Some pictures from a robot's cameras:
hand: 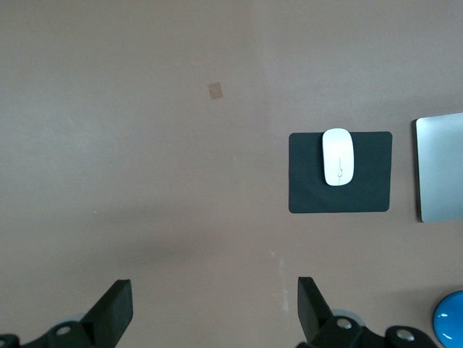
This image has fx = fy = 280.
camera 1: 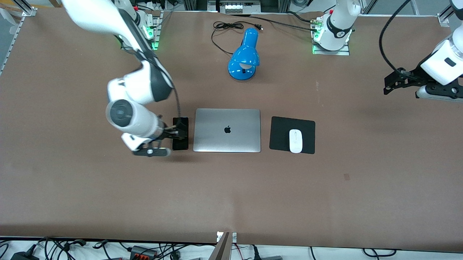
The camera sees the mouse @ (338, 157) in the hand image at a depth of 54.2 centimetres.
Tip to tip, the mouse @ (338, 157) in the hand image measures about 11.1 centimetres.
